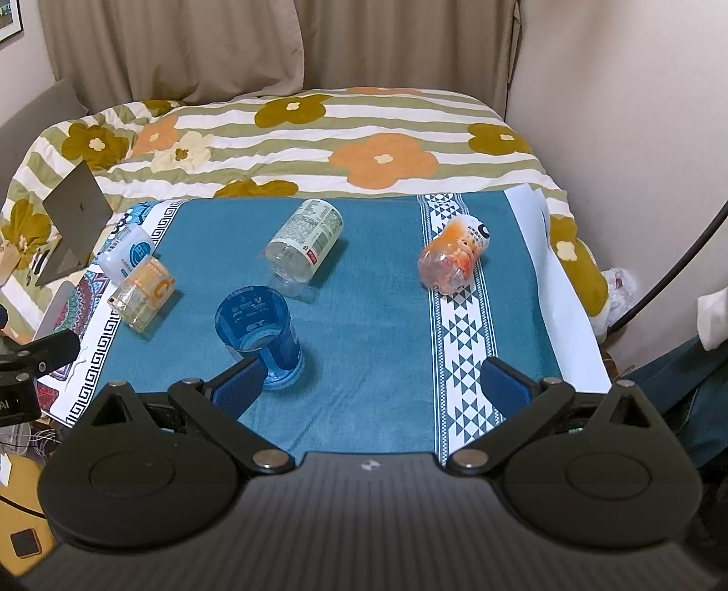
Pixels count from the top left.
[request] Is there a teal tablecloth in this image? Reply YES or NO.
[reply] YES
[request] camera to the orange bottle seen at 455,259 distance pls
[reply] 34.4 cm
